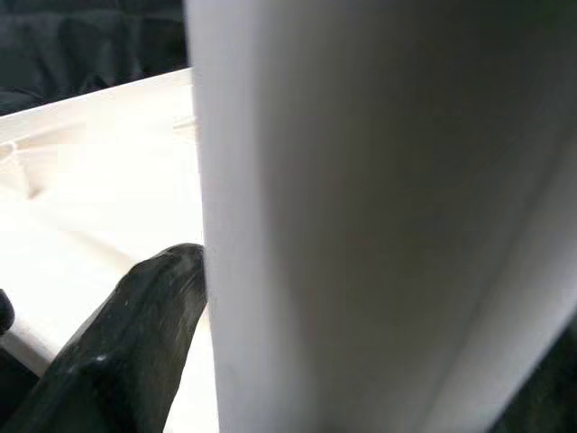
1. Point x=170, y=264 — depth? [inches]
approx. 2.9 inches
2. Point x=163, y=371 — depth? [inches]
approx. 2.9 inches
3. Point x=484, y=137 — depth? [inches]
approx. 1.8 inches
4. Point x=467, y=135 — depth? [inches]
approx. 1.8 inches
